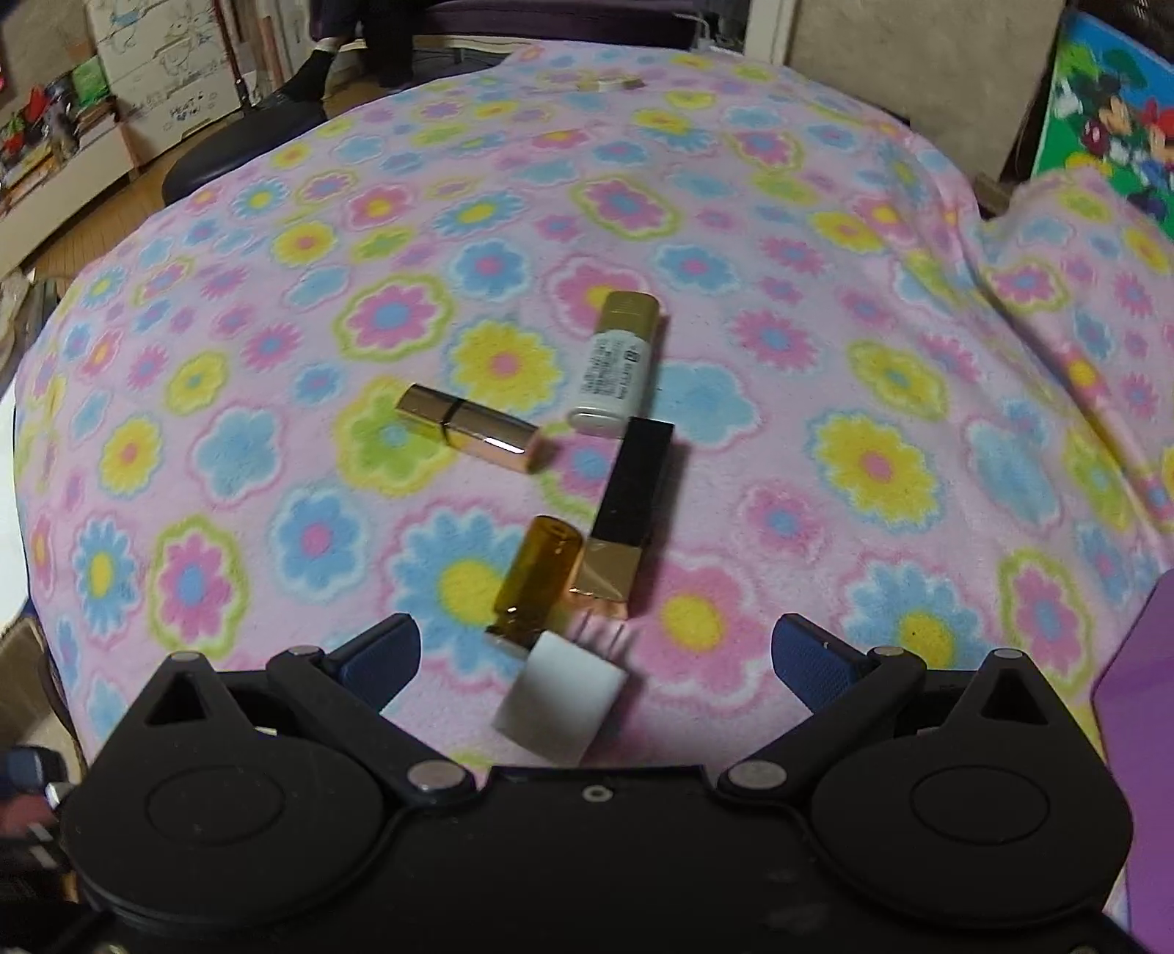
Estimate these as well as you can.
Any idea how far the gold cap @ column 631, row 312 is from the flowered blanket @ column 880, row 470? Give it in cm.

Approximately 14.0cm.

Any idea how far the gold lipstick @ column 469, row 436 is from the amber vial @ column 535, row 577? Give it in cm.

Approximately 7.2cm.

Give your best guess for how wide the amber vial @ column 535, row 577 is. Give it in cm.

Maybe 2.1cm.

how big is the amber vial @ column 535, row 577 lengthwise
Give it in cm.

I'd say 4.8cm.

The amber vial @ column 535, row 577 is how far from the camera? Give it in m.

Depth: 0.191m.

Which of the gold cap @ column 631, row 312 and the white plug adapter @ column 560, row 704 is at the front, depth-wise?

The white plug adapter is nearer.

